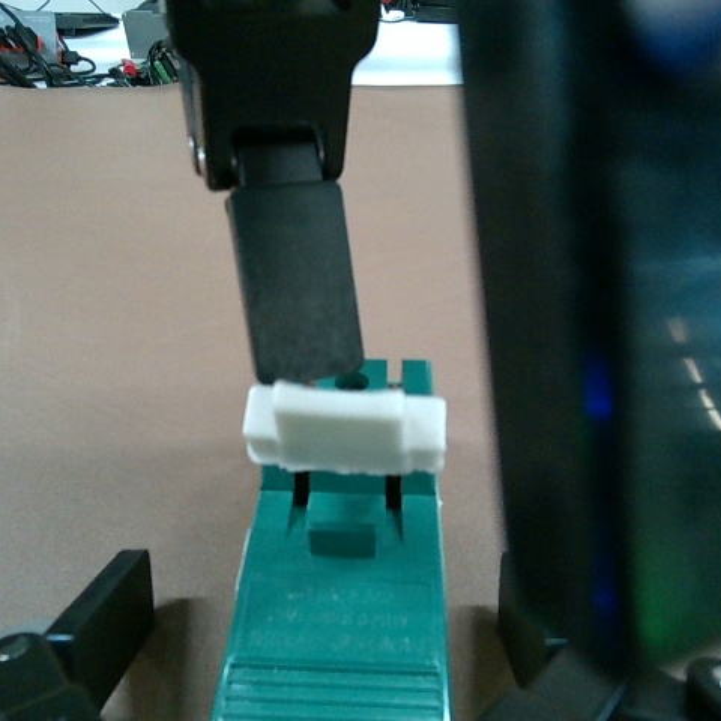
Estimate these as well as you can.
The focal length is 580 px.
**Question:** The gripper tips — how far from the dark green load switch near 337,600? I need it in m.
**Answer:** I'd put it at 0.048 m.

